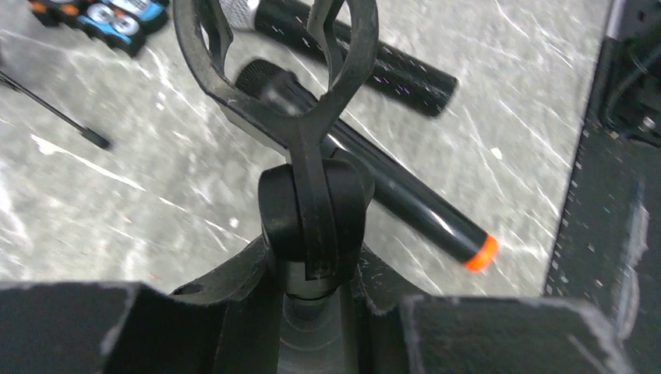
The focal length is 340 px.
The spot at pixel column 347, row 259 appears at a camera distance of 97 millimeters.
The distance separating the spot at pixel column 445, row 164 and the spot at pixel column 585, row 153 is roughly 146 millimeters.
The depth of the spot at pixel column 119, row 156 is 271 millimeters.
